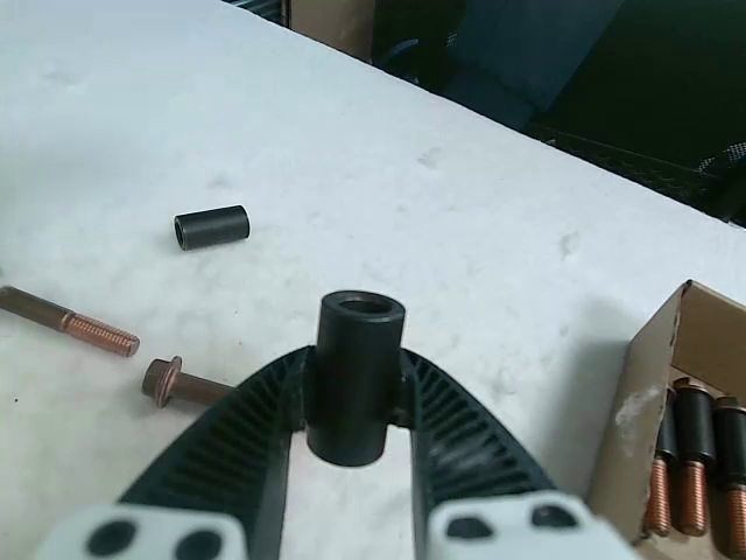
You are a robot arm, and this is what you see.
### longest dimension the hollow black sleeve at (357, 375)
Report lengths in cm.
about 4.2 cm

### What width must the gripper clear to close on the hollow black sleeve at (357, 375) in cm?
about 2.1 cm

### Depth estimate for the hollow black sleeve at (357, 375), please. Report lengths in cm.
about 12.1 cm

